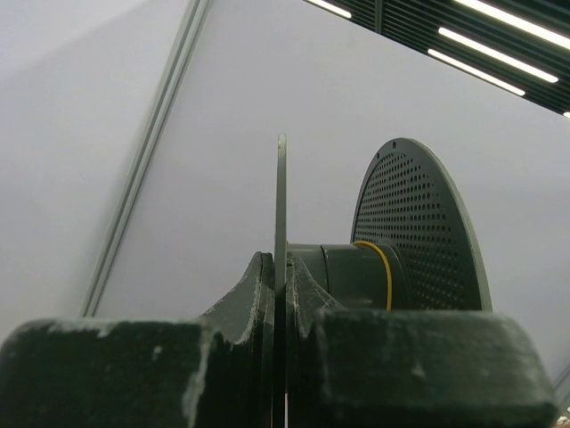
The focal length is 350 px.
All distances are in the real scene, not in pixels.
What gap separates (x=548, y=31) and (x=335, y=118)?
8.504 ft

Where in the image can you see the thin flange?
[281,196]

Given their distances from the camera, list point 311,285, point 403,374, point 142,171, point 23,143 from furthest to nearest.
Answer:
point 142,171
point 23,143
point 311,285
point 403,374

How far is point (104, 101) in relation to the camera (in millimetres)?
657

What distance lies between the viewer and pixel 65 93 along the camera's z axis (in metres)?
0.57

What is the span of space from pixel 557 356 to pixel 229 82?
893 mm

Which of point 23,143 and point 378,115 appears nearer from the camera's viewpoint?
point 23,143

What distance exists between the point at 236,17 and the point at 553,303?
87.7cm

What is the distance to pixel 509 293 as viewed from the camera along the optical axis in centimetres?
70.3

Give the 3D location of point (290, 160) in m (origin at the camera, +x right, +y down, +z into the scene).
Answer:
(0.011, -0.122, 0.765)

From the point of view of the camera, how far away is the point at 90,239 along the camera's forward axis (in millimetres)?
823

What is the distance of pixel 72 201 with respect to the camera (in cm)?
70.8

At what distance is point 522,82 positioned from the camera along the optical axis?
9.506ft

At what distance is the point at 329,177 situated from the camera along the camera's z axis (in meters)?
0.75

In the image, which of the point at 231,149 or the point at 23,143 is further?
the point at 231,149

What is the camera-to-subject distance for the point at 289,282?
0.344ft

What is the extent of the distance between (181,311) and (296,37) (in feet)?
2.29

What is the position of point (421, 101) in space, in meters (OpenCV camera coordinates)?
(0.269, -0.227, 0.688)
